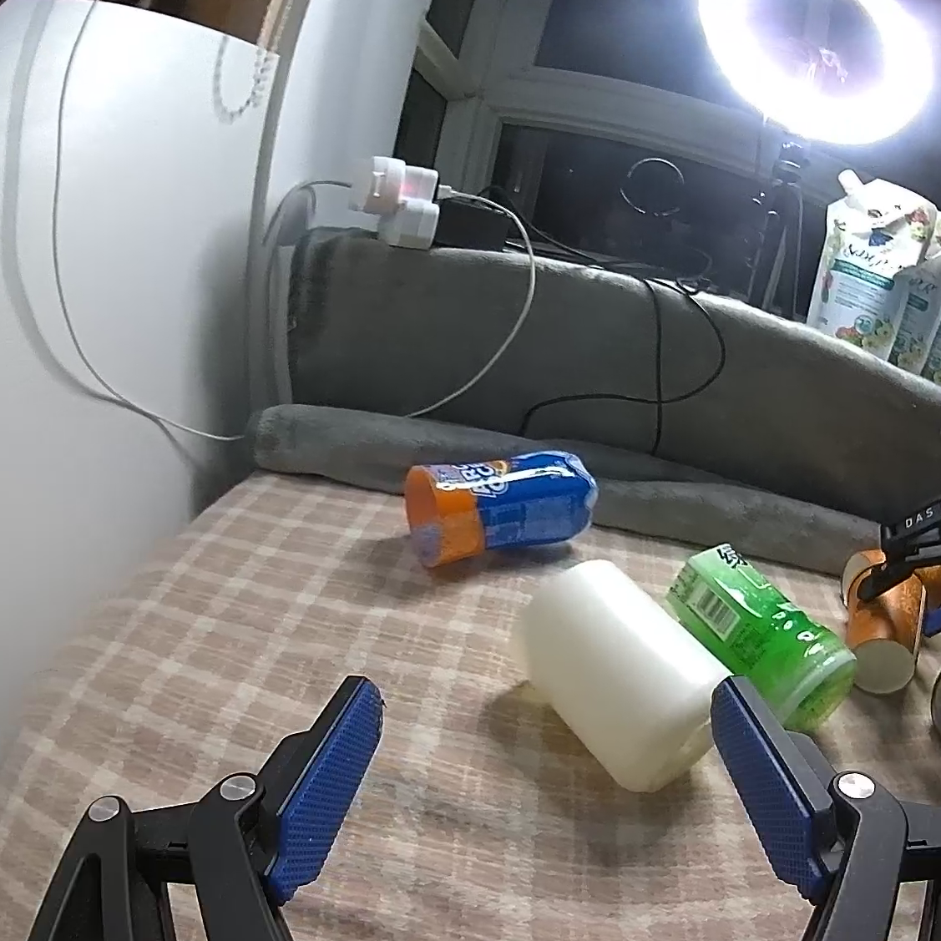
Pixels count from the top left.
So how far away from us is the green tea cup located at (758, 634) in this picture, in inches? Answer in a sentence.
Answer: I'd say 10.3 in.
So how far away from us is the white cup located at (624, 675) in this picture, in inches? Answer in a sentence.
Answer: I'd say 8.2 in.
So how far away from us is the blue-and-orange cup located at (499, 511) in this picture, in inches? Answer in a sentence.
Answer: I'd say 12.8 in.
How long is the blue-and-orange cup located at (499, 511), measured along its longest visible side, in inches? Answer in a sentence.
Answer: That's around 5.2 in.
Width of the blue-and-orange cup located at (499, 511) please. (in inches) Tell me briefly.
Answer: Just about 2.4 in.
